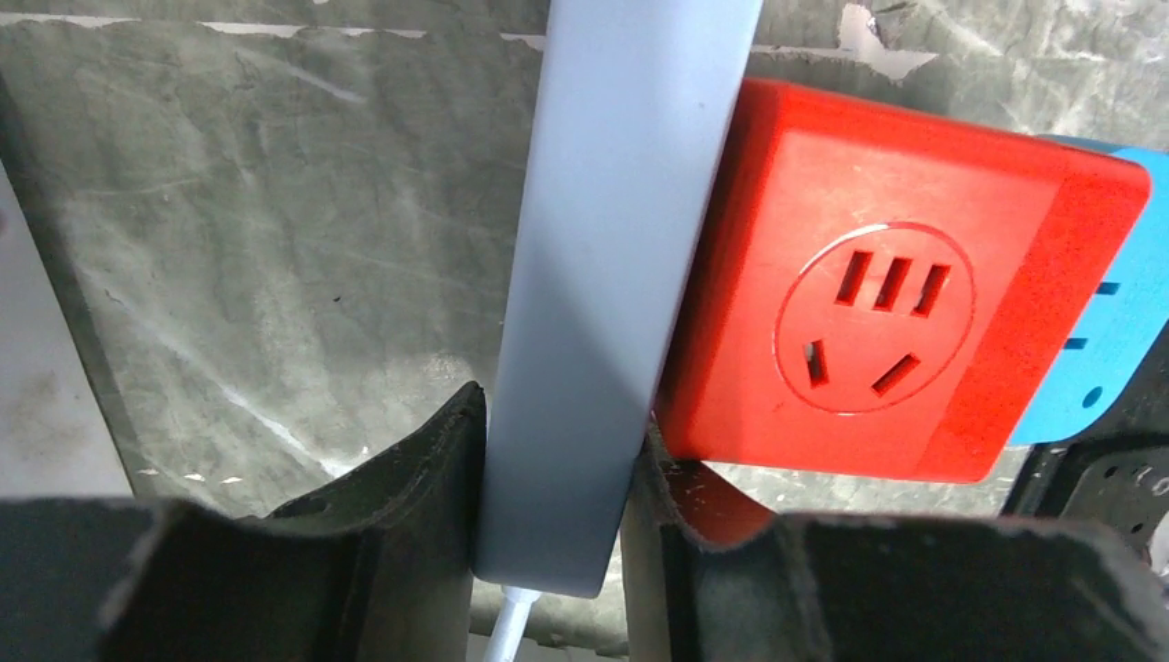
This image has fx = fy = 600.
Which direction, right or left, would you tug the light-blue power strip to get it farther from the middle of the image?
Right.
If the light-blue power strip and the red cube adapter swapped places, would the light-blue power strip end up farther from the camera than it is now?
No.
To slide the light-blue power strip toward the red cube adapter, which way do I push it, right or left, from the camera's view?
Left.
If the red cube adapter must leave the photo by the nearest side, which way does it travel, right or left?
Right.
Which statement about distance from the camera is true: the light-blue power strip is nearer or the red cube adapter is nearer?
The red cube adapter is nearer.
